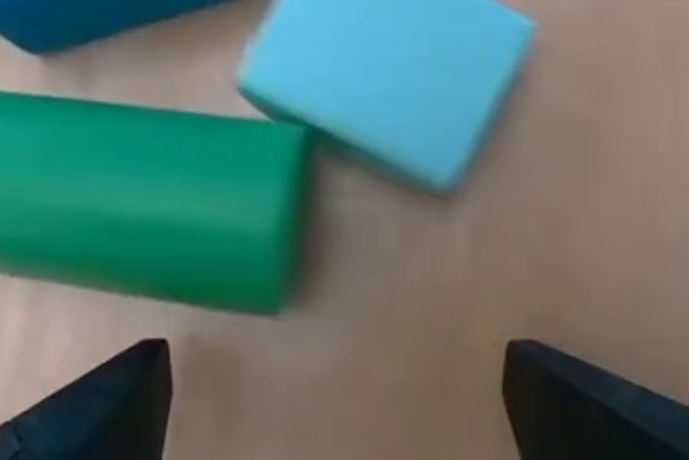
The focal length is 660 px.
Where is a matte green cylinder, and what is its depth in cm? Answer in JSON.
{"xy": [96, 197], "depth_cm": 9.3}
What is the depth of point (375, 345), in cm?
11.3
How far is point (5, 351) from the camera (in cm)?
12.3
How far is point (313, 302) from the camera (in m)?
0.115
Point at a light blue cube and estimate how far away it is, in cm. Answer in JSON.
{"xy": [388, 47], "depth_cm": 9.7}
